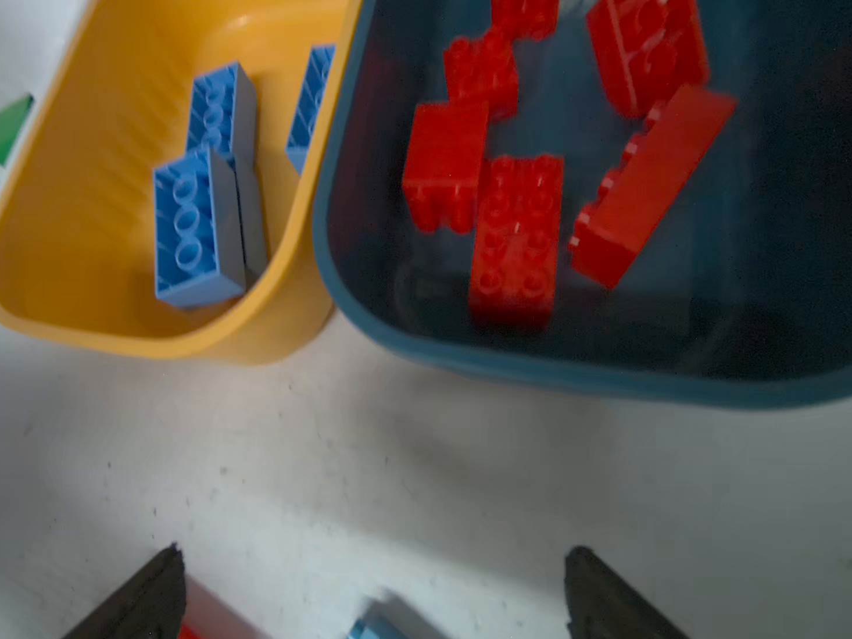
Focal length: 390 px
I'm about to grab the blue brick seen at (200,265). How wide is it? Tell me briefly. Around 3.7 cm across.
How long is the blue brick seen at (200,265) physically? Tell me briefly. Estimated 6.7 cm.
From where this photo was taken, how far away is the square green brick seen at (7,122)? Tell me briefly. Estimated at 26.1 cm.
